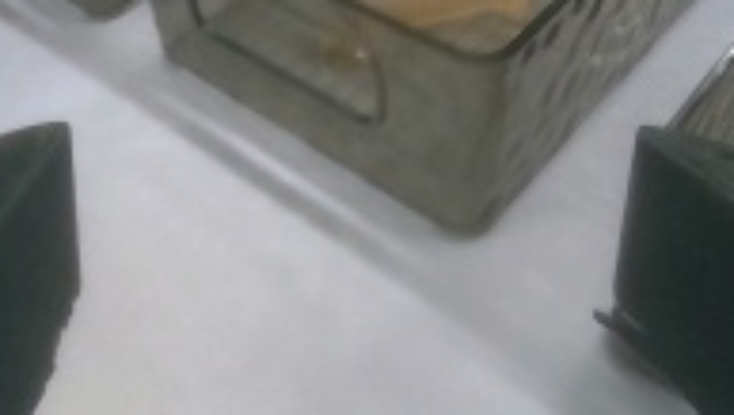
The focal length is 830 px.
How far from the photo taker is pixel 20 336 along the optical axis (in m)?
0.075

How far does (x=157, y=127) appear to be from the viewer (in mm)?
298

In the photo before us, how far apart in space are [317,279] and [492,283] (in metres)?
0.052

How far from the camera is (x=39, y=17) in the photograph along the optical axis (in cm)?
33.9

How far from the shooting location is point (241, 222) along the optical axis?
0.271 m

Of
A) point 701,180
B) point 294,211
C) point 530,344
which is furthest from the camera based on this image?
point 294,211

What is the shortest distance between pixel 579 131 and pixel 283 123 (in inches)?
4.03

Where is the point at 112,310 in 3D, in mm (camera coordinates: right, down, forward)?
(-78, 31, 251)

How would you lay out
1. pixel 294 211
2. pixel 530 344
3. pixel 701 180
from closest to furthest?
pixel 701 180 → pixel 530 344 → pixel 294 211

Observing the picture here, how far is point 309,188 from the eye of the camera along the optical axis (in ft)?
0.915

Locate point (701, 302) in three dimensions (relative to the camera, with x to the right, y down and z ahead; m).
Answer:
(0.033, 0.009, 0.088)

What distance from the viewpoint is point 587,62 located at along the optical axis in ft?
0.855

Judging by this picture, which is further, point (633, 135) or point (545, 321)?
point (633, 135)

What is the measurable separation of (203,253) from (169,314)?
0.024 m

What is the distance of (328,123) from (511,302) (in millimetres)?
79

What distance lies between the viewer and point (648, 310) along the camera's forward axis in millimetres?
96

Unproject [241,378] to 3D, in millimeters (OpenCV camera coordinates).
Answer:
(-36, 48, 237)

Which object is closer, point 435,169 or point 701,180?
point 701,180

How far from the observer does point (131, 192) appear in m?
0.279

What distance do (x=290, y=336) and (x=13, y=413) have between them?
0.562 ft

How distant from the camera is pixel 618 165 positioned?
0.284 meters

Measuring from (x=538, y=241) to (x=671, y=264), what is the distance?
0.574 feet

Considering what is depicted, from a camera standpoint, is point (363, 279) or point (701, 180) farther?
point (363, 279)
